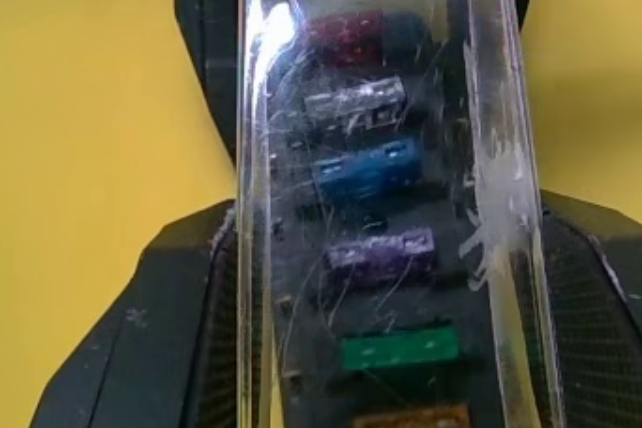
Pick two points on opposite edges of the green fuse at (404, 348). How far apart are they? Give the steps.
Real size ≈ 1.6 cm
Edges: (343, 356), (458, 342)
Size in the image = √((458 − 343)² + (356 − 342)²) = 116 px
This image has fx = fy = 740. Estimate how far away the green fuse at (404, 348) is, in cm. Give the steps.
Distance from the camera = focal length × real size ÷ size in the image = 740 × 1.6 ÷ 116 = 10.2 cm
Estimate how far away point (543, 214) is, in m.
0.09
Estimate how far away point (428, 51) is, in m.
0.11
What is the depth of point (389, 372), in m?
0.10
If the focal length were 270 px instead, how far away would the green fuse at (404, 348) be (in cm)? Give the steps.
Distance from the camera = focal length × real size ÷ size in the image = 270 × 1.6 ÷ 116 = 3.7 cm
